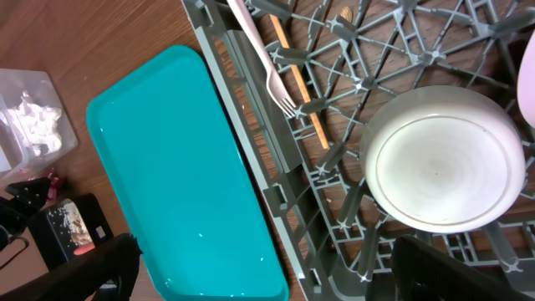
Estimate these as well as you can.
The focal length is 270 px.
> how far ahead of the gripper tips is the small white bowl near (443, 161) along its axis
I need it in inches. Just the number.
3.8
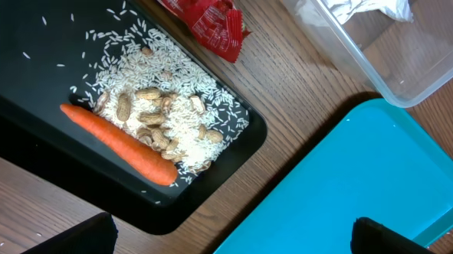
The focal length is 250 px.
> how far ahead of the gripper tips is the red snack wrapper along its axis
I need it in inches. Just the number.
6.4
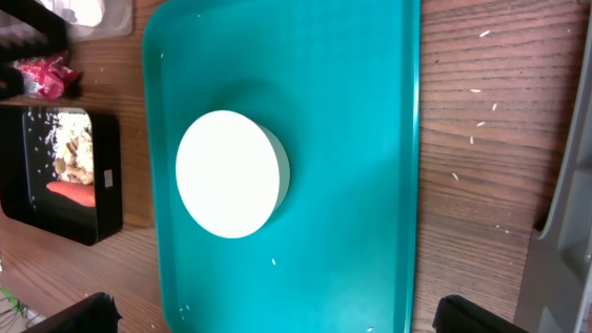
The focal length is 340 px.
> how far ahead of the gripper tips is the small white bowl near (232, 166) along its axis
I need it in inches. Just the number.
8.8
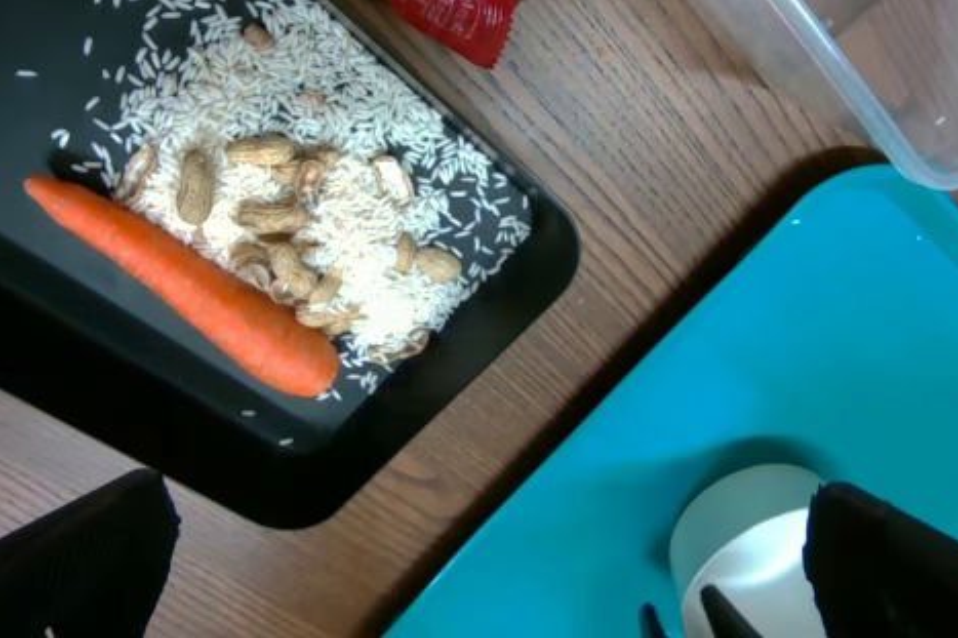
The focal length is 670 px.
> how far ahead of the gripper tips is the black tray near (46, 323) along its axis
I need it in inches. Just the number.
6.3
